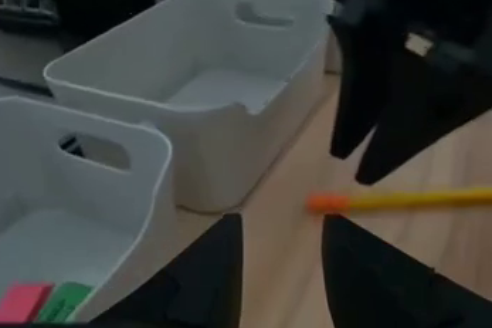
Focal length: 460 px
### lateral offset of the pink eraser near (23, 300) from the gripper fingers in centimeters?
Left 12.5 cm.

### Could you work out how far sideways the hand has to go to line up with the yellow pencil near (325, 203) in centimeters?
Right 3.7 cm.

### Estimate the distance from the fingertips to the green eraser near (70, 293). Answer in centimeters.
Approx. 17.1 cm.

### If I want the jaws centered on the pink eraser near (23, 300) vertically in the wrist view, how far up or down do I go in centimeters?
Down 9.0 cm.

